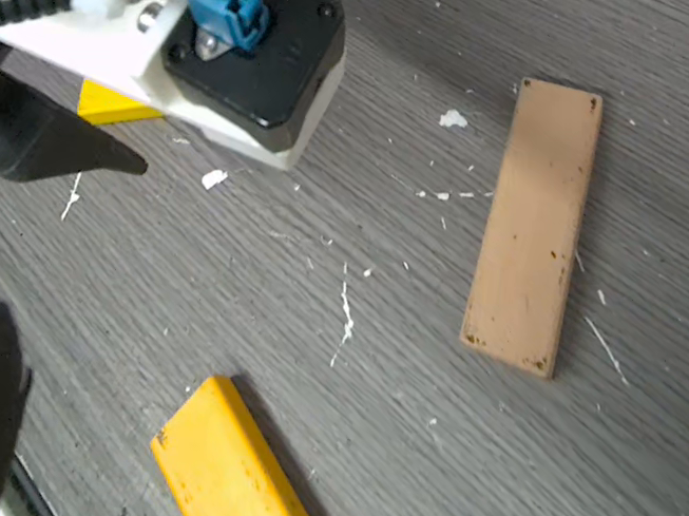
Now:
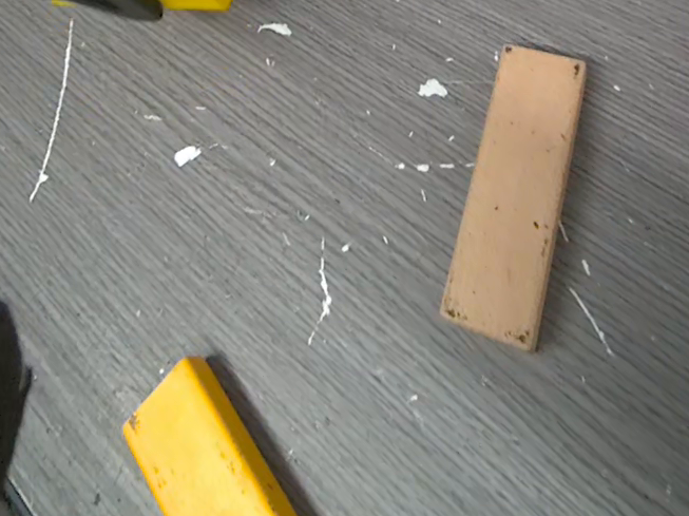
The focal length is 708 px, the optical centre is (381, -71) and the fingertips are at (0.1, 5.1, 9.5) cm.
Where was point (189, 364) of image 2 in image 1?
[215, 383]
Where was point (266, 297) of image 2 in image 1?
[290, 318]
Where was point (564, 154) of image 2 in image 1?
[581, 186]
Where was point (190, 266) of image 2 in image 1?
[216, 287]
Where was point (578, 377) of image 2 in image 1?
[594, 405]
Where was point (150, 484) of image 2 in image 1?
[176, 499]
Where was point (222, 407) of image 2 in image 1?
[246, 426]
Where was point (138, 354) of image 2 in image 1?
[165, 371]
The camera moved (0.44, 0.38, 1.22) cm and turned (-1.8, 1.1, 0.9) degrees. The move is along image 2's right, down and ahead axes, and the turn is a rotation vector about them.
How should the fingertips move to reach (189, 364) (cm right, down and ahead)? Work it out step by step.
In image 1: (215, 383)
Lens distortion: small
Without the rotation = (215, 383) rotated by (1.8, -1.1, -0.9) degrees = (211, 357)
Shift in x = 211 - 189 = 22 px
Pixels from centre = 211 - 381 = -170 px
Depth = (focal length * move right - pixels from centre * move ahead) / shift = (708 * 0.44 - (-170) * 1.22) / 22 = (311.52 - (-207.4)) / 22 = 518.92 / 22 = 23.6 cm
Right of the camera ~ -6.4 cm
Down from the camera ~ 13.5 cm
From the fingertips = (right, down, depth) - fingertips = (-6.4, 13.5, 23.6) - (0.1, 5.1, 9.5) = (-6.5, 8.4, 14.1) cm
If I closed now, would that point be between the fingertips? no
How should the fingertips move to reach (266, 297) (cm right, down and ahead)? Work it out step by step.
In image 1: (290, 318)
Lens distortion: small, but non-square pixels can throw off triangulation
Depth by eye ~ 26.2 cm
Right of the camera ~ -4.3 cm
Down from the camera ~ 12.7 cm
From the fingertips = (right, down, depth) - fingertips = (-4.3, 12.7, 26.2) - (0.1, 5.1, 9.5) = (-4.4, 7.6, 16.7) cm
If I closed now, would that point be between the fingertips? no
